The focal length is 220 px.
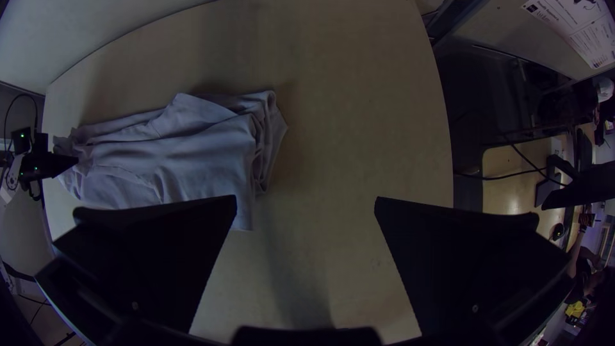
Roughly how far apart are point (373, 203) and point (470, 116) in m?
1.180

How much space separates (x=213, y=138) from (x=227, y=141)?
0.86 inches

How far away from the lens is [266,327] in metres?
0.303

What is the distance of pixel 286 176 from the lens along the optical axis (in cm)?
32.0

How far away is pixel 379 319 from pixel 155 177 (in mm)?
472

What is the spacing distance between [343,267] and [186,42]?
0.480 metres

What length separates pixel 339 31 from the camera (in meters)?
0.334

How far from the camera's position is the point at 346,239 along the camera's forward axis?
1.033ft

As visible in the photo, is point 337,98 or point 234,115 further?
point 337,98

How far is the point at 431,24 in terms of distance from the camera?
45.5cm

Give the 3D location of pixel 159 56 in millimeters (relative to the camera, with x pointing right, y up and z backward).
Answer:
(-287, 176, -333)

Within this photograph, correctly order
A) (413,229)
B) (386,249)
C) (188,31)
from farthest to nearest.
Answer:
(188,31)
(386,249)
(413,229)

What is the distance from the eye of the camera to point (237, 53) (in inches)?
13.06

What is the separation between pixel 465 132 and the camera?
1047 mm

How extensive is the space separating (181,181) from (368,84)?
1.066ft

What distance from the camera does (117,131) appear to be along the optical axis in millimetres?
311

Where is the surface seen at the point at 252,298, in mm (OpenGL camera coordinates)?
(-94, -264, -307)

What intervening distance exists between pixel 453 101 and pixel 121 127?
56.64 inches

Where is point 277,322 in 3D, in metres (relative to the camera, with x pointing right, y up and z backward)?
(-0.052, -0.322, -0.304)

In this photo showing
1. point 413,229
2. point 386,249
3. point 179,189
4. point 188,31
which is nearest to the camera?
point 413,229

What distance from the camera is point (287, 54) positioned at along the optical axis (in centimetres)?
33.1

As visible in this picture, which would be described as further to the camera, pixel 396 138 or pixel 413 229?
pixel 396 138

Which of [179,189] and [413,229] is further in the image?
[179,189]
